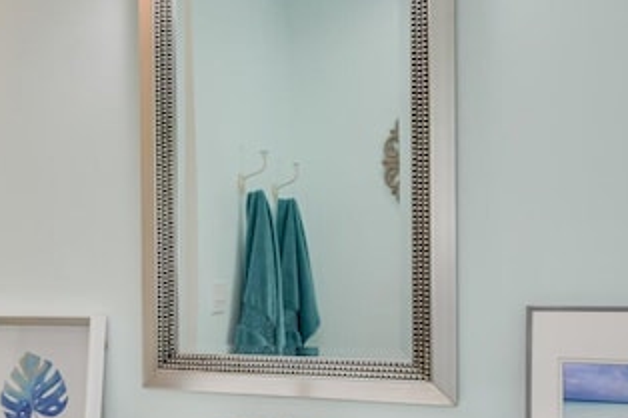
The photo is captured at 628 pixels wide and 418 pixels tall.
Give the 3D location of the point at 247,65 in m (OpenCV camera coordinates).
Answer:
(-0.15, -0.31, 1.79)

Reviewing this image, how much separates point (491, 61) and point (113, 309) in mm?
941

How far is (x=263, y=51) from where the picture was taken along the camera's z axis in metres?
1.78

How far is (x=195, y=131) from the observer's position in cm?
179

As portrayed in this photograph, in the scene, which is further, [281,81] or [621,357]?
[281,81]

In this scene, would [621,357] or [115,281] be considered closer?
[621,357]

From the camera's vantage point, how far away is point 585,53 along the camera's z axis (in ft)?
5.08

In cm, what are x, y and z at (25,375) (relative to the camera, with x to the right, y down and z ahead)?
(-68, 39, 185)

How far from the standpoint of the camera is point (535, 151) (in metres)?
1.56

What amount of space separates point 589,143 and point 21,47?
128 cm

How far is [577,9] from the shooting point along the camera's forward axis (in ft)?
5.11

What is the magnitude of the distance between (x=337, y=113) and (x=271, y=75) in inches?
7.0

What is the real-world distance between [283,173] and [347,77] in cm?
23

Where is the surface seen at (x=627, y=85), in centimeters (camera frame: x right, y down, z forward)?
(53, -21, 153)

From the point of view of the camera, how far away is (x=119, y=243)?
5.96ft

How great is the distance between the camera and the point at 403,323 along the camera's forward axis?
160 centimetres

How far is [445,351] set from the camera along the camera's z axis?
1.56 meters

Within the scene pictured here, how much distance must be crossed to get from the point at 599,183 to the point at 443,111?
0.30m

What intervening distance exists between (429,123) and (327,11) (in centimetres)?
33

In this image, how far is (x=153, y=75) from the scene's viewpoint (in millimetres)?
1798
